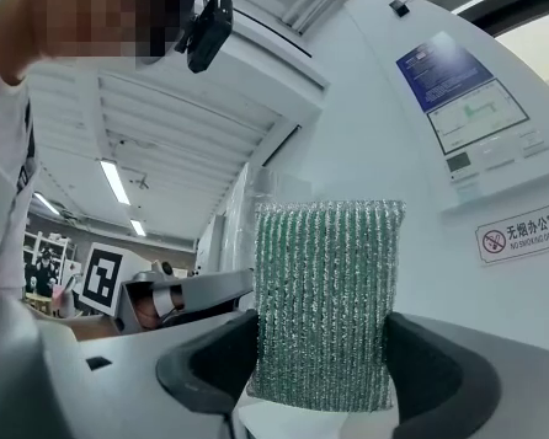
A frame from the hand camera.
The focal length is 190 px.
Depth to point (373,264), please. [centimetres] 7.3 centimetres, roughly.
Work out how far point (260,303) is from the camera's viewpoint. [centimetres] Approximately 9.5 centimetres.
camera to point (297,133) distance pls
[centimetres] Around 152.5 centimetres.
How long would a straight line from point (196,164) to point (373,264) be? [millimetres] About 2616 millimetres apart.
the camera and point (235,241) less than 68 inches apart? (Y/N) Y
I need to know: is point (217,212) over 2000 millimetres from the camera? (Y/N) Y
